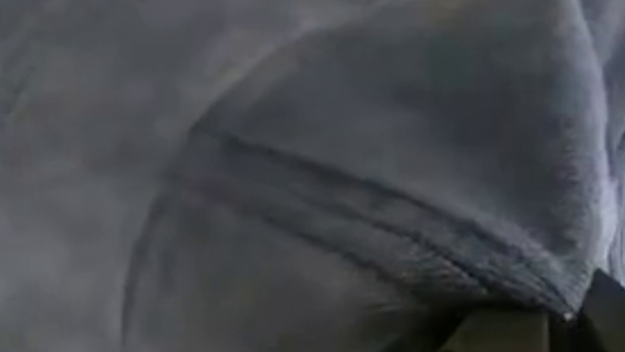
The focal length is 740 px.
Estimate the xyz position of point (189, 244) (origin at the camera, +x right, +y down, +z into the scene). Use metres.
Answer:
(-0.016, 0.009, 0.110)

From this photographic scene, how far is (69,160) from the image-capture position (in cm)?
12.3

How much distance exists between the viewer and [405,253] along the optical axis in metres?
0.091

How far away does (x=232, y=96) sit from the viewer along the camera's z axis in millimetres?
110

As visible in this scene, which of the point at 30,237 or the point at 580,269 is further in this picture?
the point at 30,237

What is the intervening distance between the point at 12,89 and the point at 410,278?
0.246ft

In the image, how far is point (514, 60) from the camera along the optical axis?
9.2cm

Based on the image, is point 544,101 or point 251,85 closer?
point 544,101

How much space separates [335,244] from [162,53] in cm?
4.5

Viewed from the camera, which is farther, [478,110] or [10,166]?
[10,166]

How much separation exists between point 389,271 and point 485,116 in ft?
0.074

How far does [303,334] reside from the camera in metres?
0.099

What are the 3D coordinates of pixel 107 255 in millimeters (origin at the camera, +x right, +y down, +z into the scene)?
(-29, 12, 119)

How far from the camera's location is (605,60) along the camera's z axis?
9.9 cm

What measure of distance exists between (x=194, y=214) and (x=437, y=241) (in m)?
0.037

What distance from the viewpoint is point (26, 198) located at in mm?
127

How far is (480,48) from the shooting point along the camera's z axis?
0.311 feet

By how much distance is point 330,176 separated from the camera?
98 mm

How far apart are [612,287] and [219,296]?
0.053 m

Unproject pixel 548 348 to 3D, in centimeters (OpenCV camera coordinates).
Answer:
(2.4, 1.8, 7.4)

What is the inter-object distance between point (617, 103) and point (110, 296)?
0.260ft
